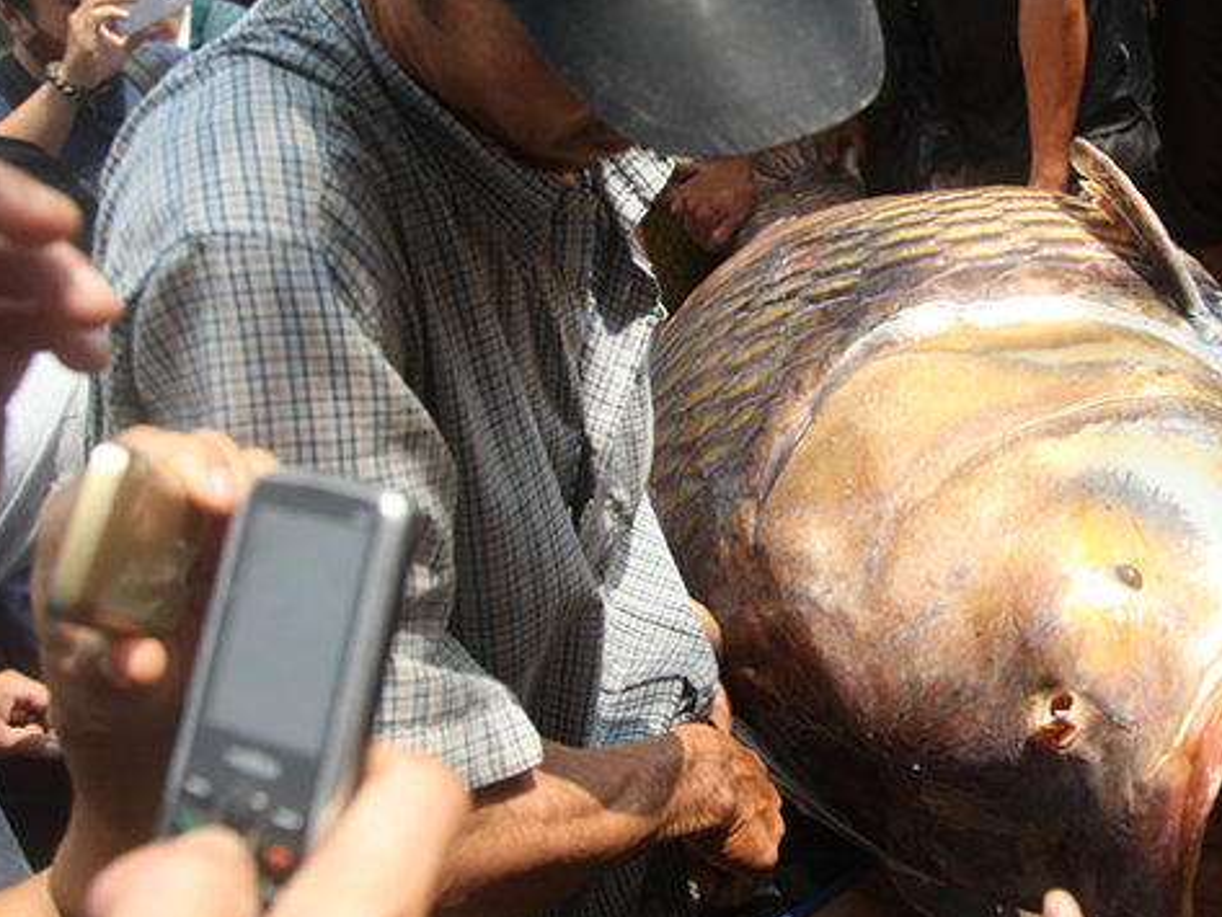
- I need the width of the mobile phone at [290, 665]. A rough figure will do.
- 4 centimetres
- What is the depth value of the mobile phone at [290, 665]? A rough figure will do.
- 43 centimetres
